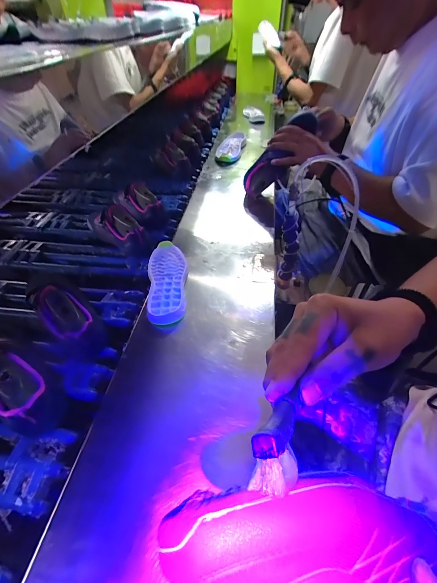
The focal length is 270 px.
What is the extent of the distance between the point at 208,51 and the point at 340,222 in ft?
4.732

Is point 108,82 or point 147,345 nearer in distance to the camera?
point 147,345

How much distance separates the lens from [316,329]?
0.205m

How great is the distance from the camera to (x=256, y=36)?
4.470 ft

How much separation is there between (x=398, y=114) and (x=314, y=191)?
1.288 ft

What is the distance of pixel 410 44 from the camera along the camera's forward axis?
587 mm

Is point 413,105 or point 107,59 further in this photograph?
point 107,59

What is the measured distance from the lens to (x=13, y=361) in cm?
37.6

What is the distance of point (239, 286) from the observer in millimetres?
526

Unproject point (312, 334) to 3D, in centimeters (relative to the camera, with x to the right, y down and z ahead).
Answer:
(7.2, 3.2, 20.2)

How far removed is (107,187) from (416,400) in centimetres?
106.3

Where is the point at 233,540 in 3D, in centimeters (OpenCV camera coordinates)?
(0.7, 10.9, 11.7)

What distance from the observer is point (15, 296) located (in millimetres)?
573

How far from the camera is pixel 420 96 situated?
1.635ft

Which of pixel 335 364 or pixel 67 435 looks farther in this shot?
pixel 67 435

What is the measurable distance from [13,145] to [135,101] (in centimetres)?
67.7

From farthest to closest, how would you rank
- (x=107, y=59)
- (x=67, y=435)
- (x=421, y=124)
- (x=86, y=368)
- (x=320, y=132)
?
(x=107, y=59), (x=320, y=132), (x=421, y=124), (x=86, y=368), (x=67, y=435)

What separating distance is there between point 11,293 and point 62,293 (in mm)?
233

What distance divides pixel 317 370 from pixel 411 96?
2.045 ft

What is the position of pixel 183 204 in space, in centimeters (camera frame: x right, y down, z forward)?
(-10.5, -26.4, 81.3)

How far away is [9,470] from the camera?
0.356 metres

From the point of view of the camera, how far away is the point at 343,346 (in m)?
0.205

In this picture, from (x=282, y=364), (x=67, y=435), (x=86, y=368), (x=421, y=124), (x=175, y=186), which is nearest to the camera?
(x=282, y=364)
